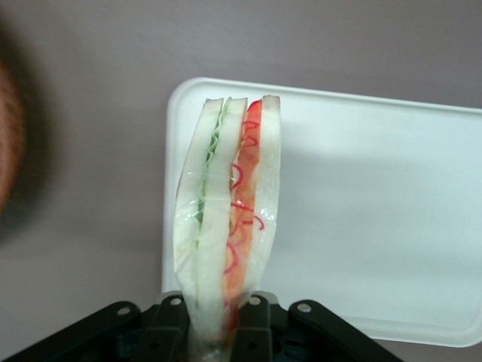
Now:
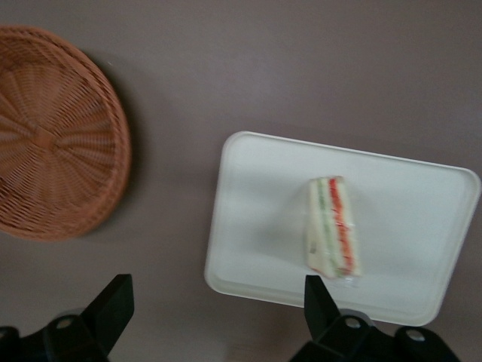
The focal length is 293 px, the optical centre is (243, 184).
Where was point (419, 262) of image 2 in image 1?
[467, 258]
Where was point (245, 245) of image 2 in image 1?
hidden
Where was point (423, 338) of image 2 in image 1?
on the gripper
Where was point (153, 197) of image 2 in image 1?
[74, 190]
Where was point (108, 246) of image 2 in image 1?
[21, 263]
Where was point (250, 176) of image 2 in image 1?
hidden
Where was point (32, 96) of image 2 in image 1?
out of view
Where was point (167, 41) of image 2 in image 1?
out of view
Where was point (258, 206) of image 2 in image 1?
hidden
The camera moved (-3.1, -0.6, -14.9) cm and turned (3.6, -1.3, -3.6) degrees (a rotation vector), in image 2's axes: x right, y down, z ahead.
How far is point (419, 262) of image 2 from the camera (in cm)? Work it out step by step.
In image 1: (467, 258)
Lens distortion: small
With the camera's turn undone = (467, 258) rotated by (-3.6, 1.3, 3.6) degrees = (476, 294)
Disparity in x = 476 - 419 = 57 px
Pixels from centre = 476 - 243 = 233 px
Depth = (focal length * move right - pixels from centre * move ahead) / disparity = (293 * (-3.1) - 233 * (-14.9)) / 57 = (-908.3 - (-3471.7)) / 57 = 2563.4 / 57 = 45.0 cm
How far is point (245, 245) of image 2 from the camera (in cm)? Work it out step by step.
In image 1: hidden, so can't triangulate
Estimated depth: about 46.7 cm
